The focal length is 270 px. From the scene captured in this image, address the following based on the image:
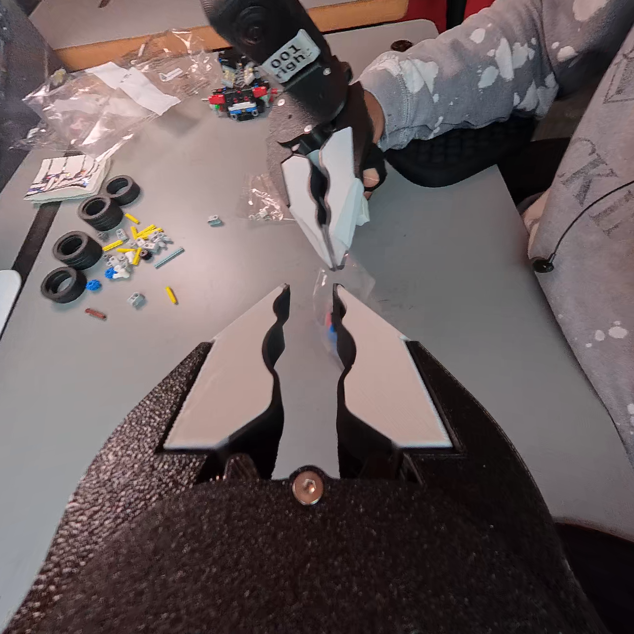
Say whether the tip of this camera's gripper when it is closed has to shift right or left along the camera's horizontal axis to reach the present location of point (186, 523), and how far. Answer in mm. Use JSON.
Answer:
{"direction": "left", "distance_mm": 23}

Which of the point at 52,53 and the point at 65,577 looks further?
the point at 52,53

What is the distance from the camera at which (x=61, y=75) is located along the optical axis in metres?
0.470

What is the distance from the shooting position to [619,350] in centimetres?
20.1

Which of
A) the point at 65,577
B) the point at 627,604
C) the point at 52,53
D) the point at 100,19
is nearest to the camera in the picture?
the point at 65,577

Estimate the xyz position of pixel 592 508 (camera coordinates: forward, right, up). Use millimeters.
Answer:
(188, 195, -135)

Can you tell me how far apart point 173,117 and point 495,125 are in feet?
1.525

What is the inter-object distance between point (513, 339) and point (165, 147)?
51.3 centimetres

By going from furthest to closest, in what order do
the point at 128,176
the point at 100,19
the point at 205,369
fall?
the point at 100,19
the point at 128,176
the point at 205,369

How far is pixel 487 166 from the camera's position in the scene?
1.041 feet

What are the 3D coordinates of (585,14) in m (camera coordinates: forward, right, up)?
(0.238, 0.240, 0.270)

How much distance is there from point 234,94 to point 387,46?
27.5cm

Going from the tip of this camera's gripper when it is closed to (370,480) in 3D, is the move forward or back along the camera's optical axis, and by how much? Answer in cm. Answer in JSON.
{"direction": "back", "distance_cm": 9.9}

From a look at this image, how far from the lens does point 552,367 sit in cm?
22.7

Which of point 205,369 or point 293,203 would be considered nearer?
point 205,369

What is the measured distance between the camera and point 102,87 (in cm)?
41.3

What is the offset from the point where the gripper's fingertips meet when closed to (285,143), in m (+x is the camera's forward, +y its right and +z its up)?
(0.069, -0.026, 0.130)

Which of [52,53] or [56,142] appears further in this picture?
[52,53]

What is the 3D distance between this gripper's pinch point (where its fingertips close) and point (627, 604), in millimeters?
257

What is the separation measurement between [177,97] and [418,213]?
0.393 m

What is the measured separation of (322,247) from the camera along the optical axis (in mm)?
203

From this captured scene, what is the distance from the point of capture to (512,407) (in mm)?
219

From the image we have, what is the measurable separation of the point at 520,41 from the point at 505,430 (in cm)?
37.5

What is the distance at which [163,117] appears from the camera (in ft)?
1.409

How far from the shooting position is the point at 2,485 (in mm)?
234

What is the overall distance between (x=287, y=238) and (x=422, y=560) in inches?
11.92

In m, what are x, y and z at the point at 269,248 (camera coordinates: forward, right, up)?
(0.308, -0.055, 0.079)
